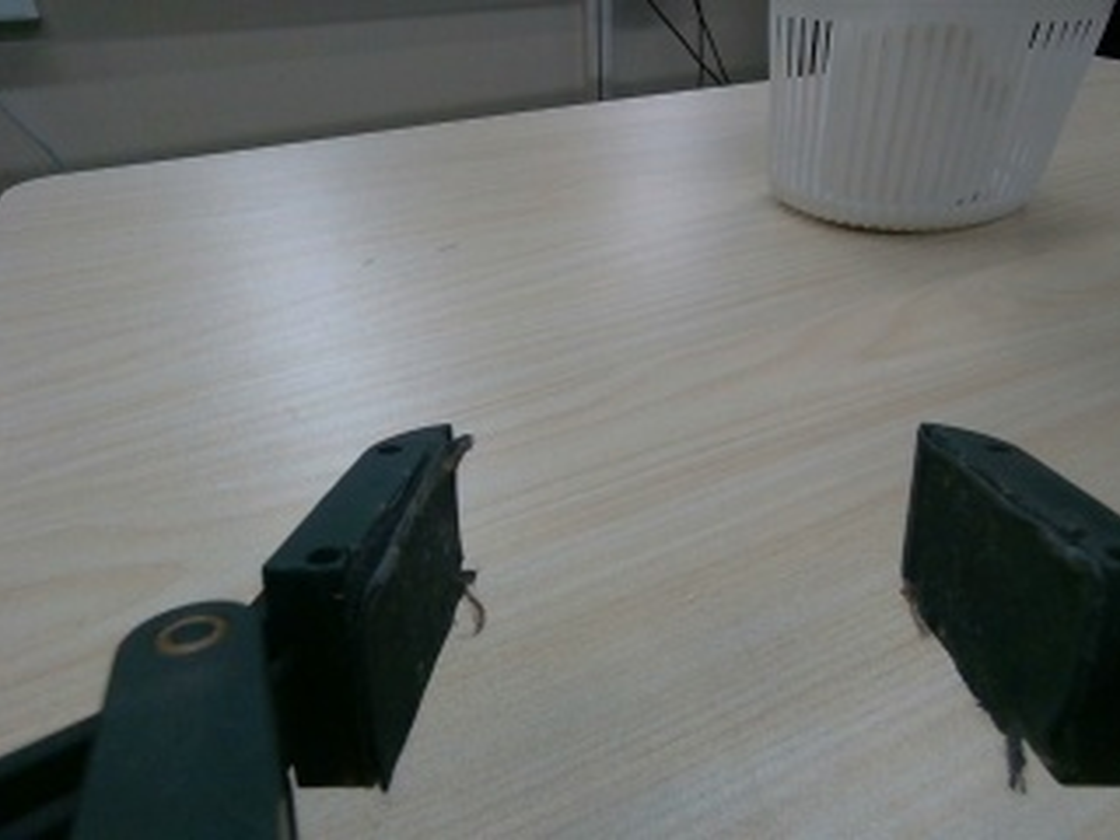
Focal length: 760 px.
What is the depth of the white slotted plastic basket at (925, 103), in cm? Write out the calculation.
True size ≈ 12.8 cm
Edges: (771, 115), (1065, 115)
Size in the image = 1065 - 771 = 294 px
Distance from the camera = focal length · true size / size in the image = 760 · 12.8 / 294 = 33.1 cm
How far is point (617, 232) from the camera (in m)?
0.351
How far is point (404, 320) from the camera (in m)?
0.284
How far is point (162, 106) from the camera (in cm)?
133.3
